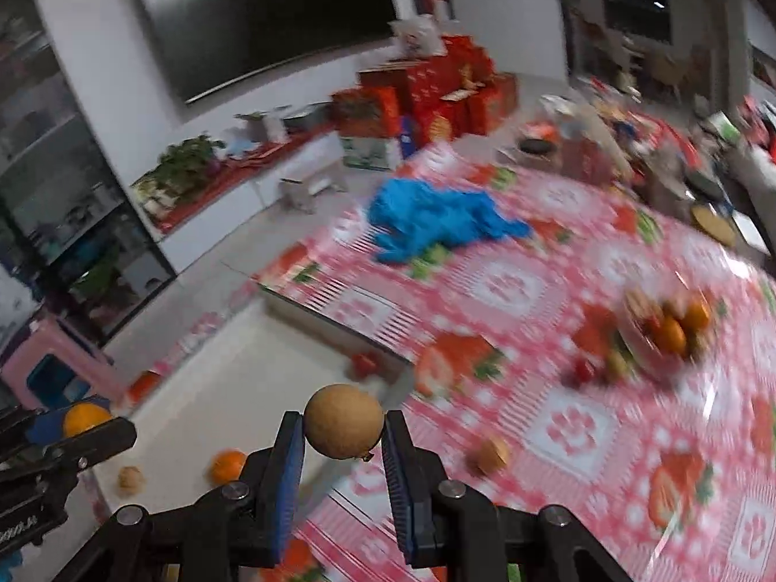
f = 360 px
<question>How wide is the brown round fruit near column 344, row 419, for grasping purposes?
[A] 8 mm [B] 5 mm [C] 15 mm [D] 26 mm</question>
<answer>D</answer>
